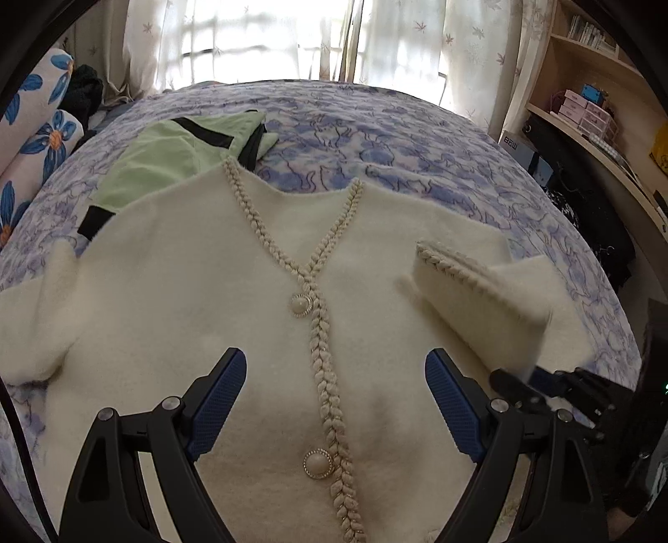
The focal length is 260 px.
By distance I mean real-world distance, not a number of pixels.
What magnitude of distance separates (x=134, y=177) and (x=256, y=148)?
0.646 feet

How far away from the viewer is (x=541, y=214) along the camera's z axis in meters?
0.423

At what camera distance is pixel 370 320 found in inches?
8.75

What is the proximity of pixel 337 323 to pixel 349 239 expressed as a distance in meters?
0.109

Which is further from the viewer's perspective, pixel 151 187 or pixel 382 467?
pixel 151 187

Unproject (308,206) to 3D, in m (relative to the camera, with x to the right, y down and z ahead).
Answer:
(-0.031, -0.098, 0.315)

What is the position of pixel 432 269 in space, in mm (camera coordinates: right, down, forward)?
(88, -13, 214)

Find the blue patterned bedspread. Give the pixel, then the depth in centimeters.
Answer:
(418, 138), 53.0 centimeters

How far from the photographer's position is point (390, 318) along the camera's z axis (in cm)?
22.6

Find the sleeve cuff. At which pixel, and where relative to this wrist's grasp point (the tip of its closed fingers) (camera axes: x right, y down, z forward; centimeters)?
[472,284], offset (11.0, -3.4, 5.0)

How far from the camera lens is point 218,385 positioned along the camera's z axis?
85mm

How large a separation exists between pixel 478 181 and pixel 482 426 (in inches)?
22.00

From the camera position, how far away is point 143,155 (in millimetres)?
297

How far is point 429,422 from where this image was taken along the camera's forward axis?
0.171 metres

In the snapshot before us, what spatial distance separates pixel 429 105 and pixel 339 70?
0.443 metres

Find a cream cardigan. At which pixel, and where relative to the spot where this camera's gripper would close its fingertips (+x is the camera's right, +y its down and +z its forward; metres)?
(175, 301), offset (-0.142, -0.019, 0.072)

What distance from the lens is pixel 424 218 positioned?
323 mm

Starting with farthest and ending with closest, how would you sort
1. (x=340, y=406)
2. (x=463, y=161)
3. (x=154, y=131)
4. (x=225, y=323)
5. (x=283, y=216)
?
(x=463, y=161)
(x=154, y=131)
(x=283, y=216)
(x=225, y=323)
(x=340, y=406)

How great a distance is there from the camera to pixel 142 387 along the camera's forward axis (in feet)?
0.493
